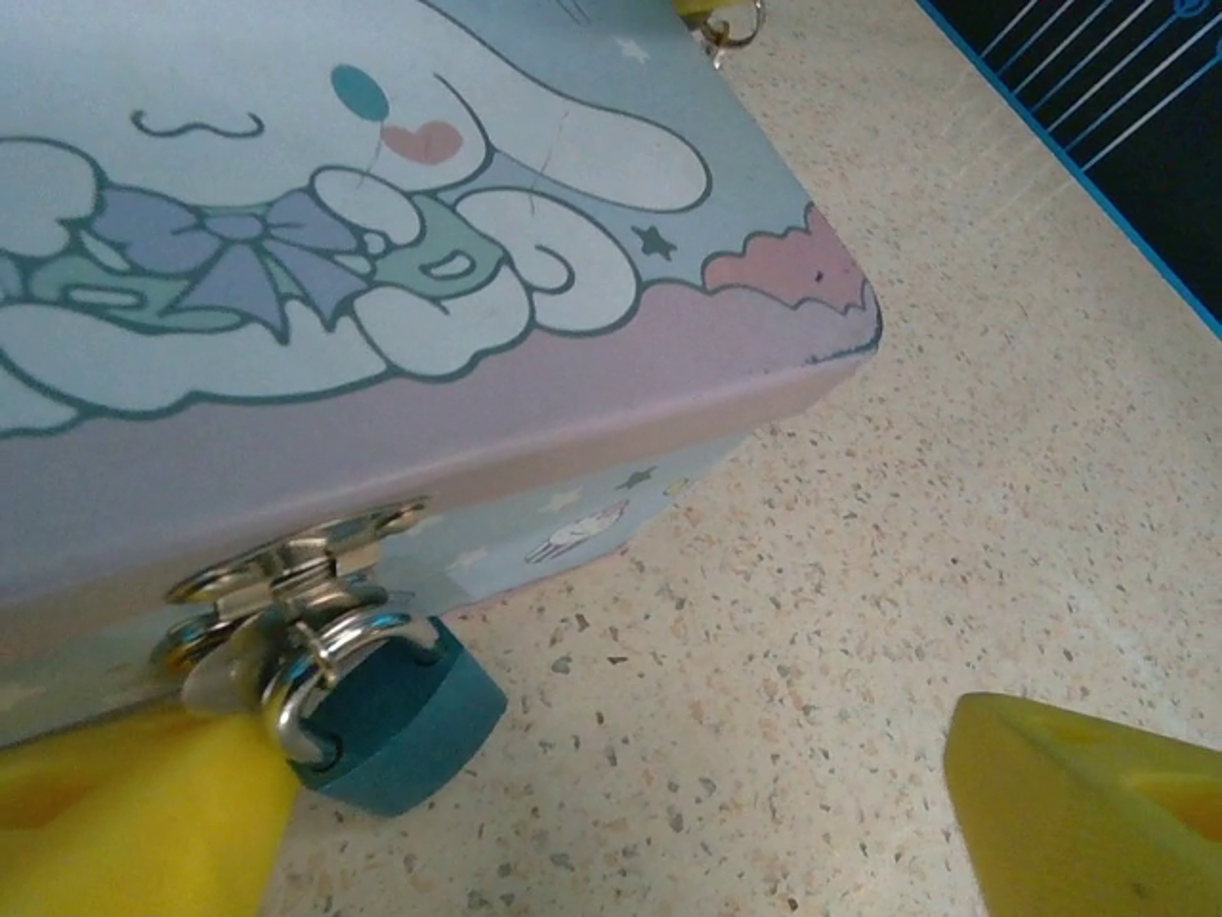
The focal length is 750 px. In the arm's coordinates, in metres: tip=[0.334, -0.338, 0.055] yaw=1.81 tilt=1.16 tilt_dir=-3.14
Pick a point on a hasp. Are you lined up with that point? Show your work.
Hasp: pixel (287, 574)
Going straight down, the gripper lands at: (505, 792)
Gap right in the image ≈ -0.043 m
Gap up in the image ≈ 0.003 m
Image right, in the arm's axes = (cos(yaw), sin(yaw)) = (cos(1.81), sin(1.81)) = (-0.237, 0.972)
Image up, in the arm's axes = (-sin(yaw), cos(yaw)) = (-0.972, -0.237)
Move = gap right × image right + gap up × image up = -0.043 × (-0.237, 0.972) + 0.003 × (-0.972, -0.237) = (0.007, -0.043) m
Target = tip + move = (0.334, -0.338) + (0.007, -0.043) = (0.341, -0.381) m
Distance to move = √(0.007² + (-0.043)²) = 0.044 m
Lined up (within 0.02 m)? 0.044 ≥ 0.02, so no
